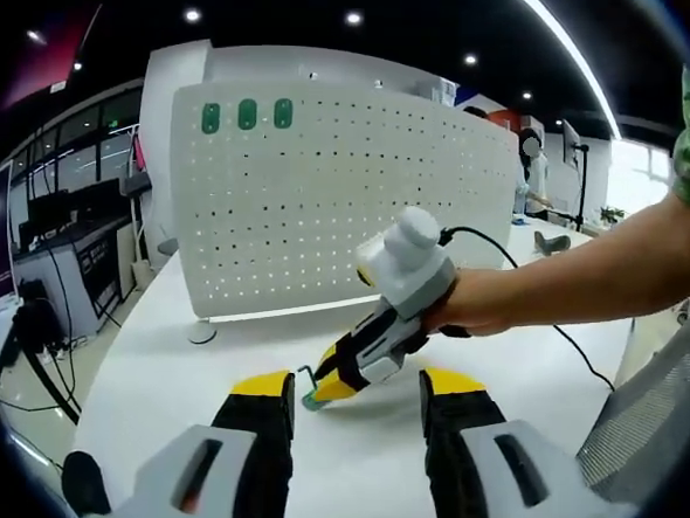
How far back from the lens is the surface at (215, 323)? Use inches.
about 14.2 in

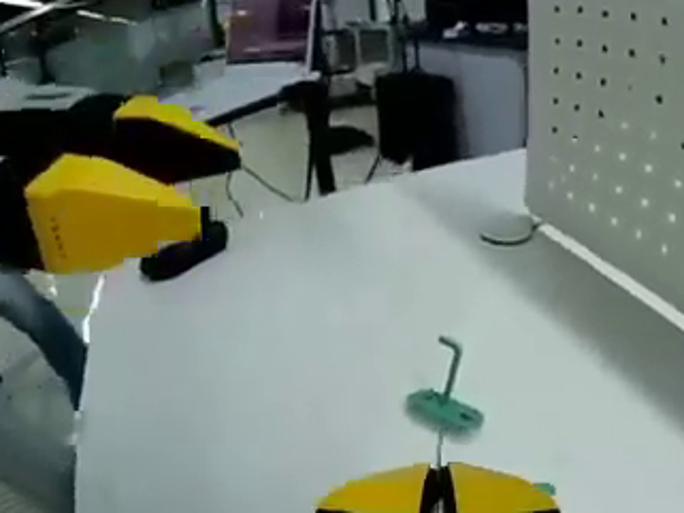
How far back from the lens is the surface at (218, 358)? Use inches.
about 12.4 in

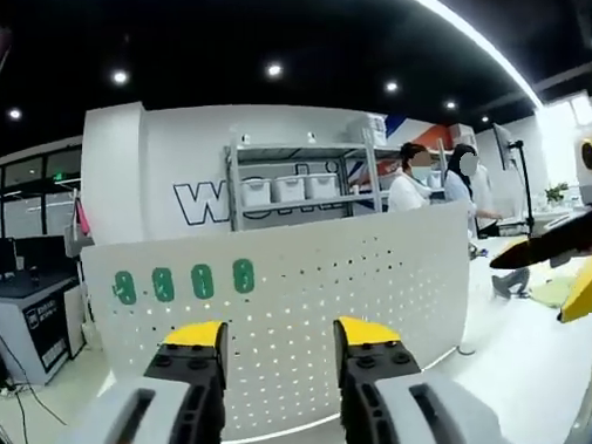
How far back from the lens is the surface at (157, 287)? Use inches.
about 10.4 in

